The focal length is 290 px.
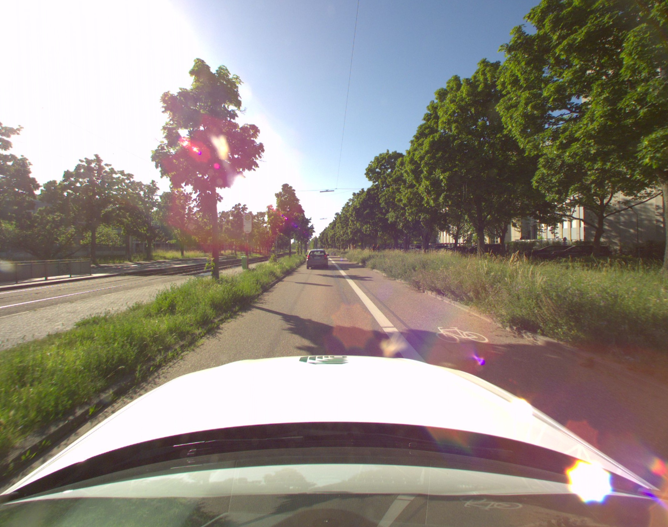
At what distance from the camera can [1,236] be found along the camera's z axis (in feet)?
97.5

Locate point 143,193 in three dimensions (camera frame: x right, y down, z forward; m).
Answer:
(-29.40, -10.68, 42.84)

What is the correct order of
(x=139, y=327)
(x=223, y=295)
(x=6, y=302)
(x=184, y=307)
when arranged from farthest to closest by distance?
(x=6, y=302)
(x=223, y=295)
(x=184, y=307)
(x=139, y=327)

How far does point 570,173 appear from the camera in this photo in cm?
1272

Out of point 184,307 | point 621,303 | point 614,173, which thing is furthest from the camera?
point 614,173

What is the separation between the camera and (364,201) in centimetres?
4216

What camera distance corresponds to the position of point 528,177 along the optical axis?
16359 millimetres

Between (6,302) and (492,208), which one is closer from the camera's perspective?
(6,302)

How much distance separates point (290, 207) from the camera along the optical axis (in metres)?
29.9

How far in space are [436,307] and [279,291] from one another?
18.0ft

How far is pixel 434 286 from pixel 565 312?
376 centimetres

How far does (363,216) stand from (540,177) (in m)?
34.1

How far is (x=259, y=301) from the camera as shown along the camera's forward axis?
28.3 ft

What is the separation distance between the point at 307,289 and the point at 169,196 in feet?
144

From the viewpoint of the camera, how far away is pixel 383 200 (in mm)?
33439

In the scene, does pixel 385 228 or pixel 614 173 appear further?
pixel 385 228

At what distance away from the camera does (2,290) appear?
10759 mm

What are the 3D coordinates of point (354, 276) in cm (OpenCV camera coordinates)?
(108, 65, 1592)

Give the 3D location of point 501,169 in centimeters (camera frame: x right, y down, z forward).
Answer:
(935, -526, 1656)

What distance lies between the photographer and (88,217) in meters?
31.1

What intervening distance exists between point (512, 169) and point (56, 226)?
40.7m

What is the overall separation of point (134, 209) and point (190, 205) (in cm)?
2156

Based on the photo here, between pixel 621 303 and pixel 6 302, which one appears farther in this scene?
pixel 6 302
